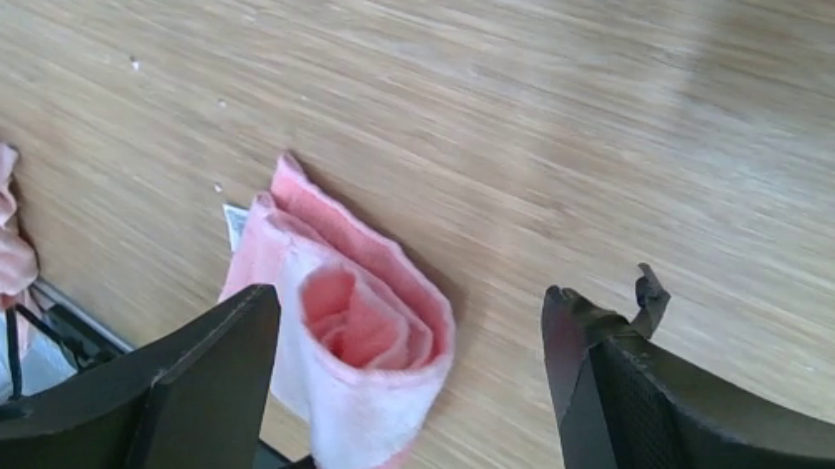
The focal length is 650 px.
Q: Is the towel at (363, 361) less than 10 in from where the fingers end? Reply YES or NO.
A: YES.
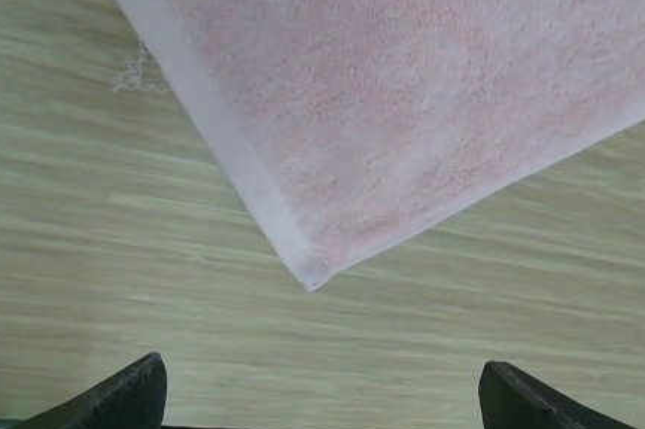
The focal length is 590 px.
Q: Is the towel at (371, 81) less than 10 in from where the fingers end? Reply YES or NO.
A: YES.
